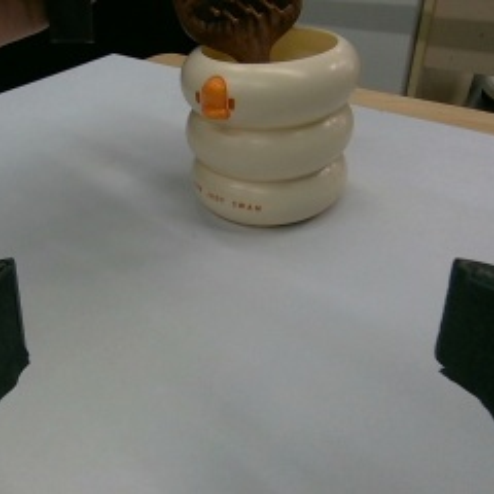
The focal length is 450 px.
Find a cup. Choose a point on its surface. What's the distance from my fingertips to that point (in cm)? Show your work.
Where the fingertips would meet: at (223, 272), depth ~ 11.2 cm
Cup: at (268, 132), depth ~ 24.5 cm
Ahead = object depth - fingertip depth = 24.5 - 11.2 = 13.3 cm
Right of the fingertips ~ 3.5 cm
Down from the fingertips ~ -6.9 cm
Straight-line distance = sqrt(ahead**2 + right**2 + down**2) = sqrt(13.3**2 + 3.5**2 + (-6.9)**2) = 15.4 cm
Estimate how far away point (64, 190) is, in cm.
34.6
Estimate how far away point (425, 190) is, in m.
0.300
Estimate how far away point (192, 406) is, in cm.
19.0
